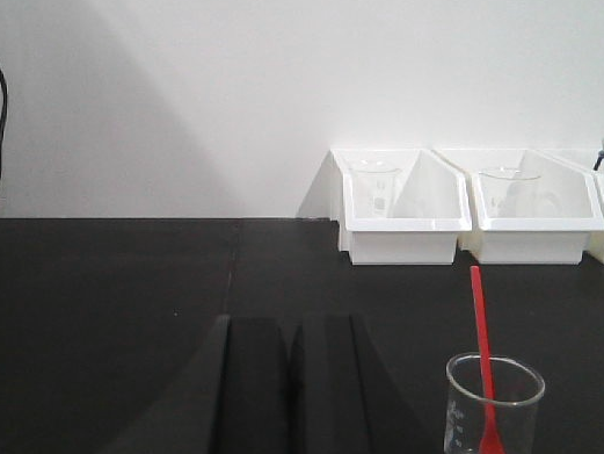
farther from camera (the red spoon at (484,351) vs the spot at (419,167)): The spot at (419,167).
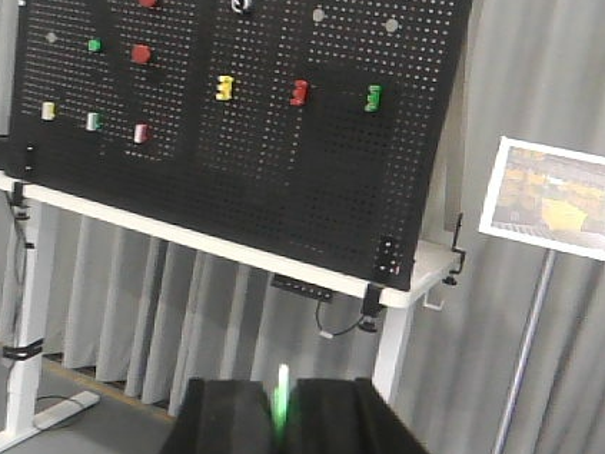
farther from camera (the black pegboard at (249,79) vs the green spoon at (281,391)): The black pegboard.
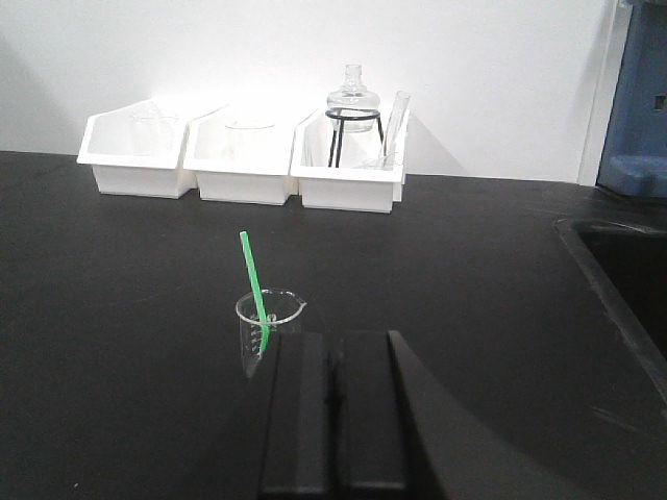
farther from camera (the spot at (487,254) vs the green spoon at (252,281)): The spot at (487,254).
